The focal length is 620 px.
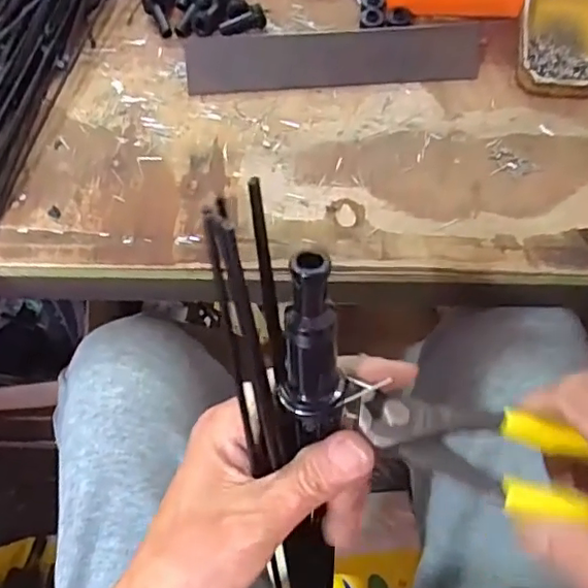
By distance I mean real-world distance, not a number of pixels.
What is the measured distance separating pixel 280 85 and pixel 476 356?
247 mm

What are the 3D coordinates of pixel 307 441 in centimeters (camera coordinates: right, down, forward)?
(0.5, 5.8, 24.1)

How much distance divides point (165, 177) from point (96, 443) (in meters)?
0.185

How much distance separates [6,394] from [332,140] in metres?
0.676

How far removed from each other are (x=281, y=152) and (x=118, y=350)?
18.1 centimetres

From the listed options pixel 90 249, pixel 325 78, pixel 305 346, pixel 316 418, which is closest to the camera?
pixel 305 346

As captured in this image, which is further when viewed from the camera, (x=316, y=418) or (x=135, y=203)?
(x=135, y=203)

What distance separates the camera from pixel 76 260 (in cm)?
40.5

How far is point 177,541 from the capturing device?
0.793ft

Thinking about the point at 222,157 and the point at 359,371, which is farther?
the point at 222,157

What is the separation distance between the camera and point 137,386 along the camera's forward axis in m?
0.415

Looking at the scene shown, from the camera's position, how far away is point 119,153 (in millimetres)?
443

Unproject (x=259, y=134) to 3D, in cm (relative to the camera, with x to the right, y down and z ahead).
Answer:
(-2.5, -11.6, 44.7)

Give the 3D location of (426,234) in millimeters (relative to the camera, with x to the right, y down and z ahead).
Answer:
(87, -39, 404)

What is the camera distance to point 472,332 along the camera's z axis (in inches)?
17.15

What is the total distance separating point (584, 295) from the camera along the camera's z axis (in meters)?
1.083

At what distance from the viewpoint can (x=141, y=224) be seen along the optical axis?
1.360 feet

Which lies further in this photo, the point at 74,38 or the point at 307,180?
the point at 74,38

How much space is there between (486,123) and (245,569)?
346 millimetres

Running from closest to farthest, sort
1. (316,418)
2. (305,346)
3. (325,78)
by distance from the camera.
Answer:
1. (305,346)
2. (316,418)
3. (325,78)

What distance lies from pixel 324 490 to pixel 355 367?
4.9 centimetres

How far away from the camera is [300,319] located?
209 millimetres

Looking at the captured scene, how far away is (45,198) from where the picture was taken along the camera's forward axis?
42.6cm
